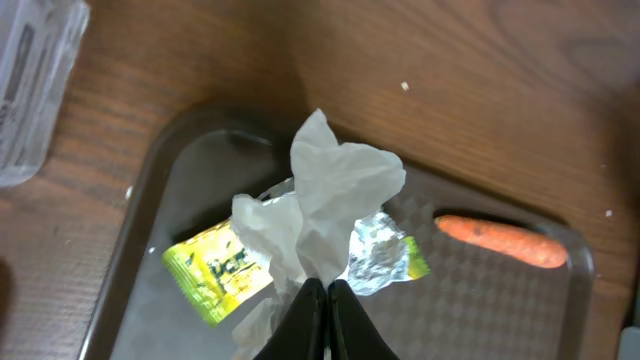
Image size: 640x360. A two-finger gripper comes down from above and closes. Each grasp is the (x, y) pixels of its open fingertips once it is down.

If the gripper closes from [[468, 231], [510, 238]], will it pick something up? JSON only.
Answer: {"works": false, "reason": "too_narrow"}

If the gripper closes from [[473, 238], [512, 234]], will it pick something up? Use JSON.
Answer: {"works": false, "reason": "too_narrow"}

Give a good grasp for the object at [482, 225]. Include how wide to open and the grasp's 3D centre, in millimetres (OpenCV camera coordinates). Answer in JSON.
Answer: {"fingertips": [[487, 262], [499, 210]], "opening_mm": 47, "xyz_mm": [149, 48, 283]}

